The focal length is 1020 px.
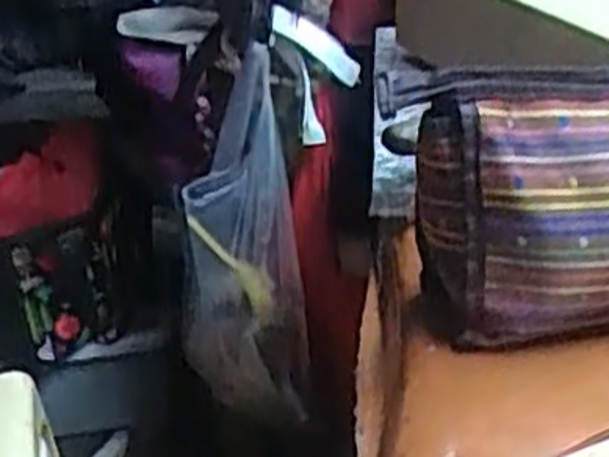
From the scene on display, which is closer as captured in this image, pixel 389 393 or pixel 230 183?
pixel 389 393

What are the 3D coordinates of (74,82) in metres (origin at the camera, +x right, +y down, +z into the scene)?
(-0.356, -0.227, 1.631)

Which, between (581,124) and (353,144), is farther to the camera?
(353,144)

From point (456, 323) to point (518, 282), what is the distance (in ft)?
0.12

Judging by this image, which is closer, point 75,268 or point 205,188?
point 205,188

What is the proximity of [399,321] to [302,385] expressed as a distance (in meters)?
0.57

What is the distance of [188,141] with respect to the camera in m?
1.14

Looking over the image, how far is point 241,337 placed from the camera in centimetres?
104.7

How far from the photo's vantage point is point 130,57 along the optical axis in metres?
1.09

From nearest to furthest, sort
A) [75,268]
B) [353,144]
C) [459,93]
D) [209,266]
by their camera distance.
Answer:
[459,93]
[353,144]
[209,266]
[75,268]

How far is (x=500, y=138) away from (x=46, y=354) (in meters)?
1.02

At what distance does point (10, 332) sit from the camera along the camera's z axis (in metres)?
1.33

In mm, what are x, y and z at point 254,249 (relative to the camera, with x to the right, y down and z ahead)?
(-49, 21, 1016)

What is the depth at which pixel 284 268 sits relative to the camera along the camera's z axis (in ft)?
3.30

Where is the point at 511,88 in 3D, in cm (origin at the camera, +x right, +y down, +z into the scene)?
(9.1, -6.2, 44.8)

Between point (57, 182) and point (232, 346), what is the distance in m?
0.44

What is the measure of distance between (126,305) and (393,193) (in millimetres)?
799

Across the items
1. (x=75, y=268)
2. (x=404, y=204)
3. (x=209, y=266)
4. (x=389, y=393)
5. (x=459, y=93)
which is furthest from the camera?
(x=75, y=268)

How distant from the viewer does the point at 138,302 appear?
132.7cm

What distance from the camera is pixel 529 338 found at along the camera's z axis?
47.9 cm

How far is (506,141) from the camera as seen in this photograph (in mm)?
445

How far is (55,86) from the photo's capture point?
5.591 feet

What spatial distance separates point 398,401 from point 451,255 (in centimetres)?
7.4
